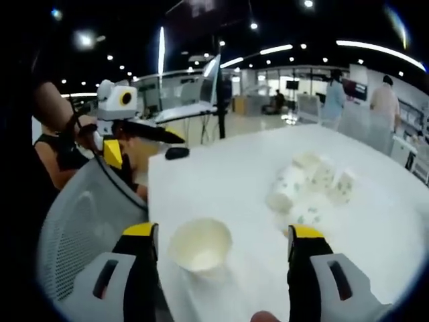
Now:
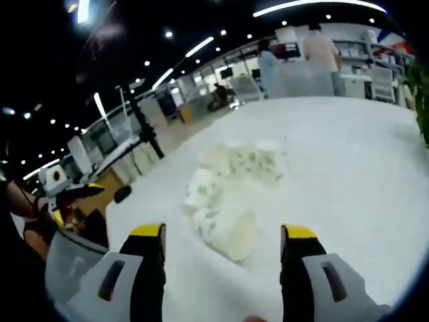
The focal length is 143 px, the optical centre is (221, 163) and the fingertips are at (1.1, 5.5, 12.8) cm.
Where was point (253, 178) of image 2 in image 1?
[325, 193]
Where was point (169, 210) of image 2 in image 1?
[243, 194]
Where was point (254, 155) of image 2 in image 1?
[334, 175]
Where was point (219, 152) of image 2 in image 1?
[313, 160]
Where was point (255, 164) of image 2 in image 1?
[332, 183]
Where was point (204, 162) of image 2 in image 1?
[301, 162]
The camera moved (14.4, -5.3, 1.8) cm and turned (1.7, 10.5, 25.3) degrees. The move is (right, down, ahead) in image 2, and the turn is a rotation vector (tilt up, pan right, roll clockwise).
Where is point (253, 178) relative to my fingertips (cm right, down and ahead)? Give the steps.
In image 1: (325, 193)
Lens distortion: too large to triangulate
Estimated depth ≈ 30.3 cm
Right of the camera ≈ 7.0 cm
Down from the camera ≈ 3.2 cm
Offset = (right, down, depth) - fingertips = (7.0, 3.2, 30.3) - (1.1, 5.5, 12.8) = (5.9, -2.3, 17.5) cm
Between the fingers? no
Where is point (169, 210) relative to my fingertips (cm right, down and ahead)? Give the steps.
In image 1: (243, 194)
Lens distortion: too large to triangulate
Estimated depth ≈ 31.5 cm
Right of the camera ≈ -12.7 cm
Down from the camera ≈ 11.6 cm
Offset = (right, down, depth) - fingertips = (-12.7, 11.6, 31.5) - (1.1, 5.5, 12.8) = (-13.8, 6.1, 18.7) cm
Between the fingers? no
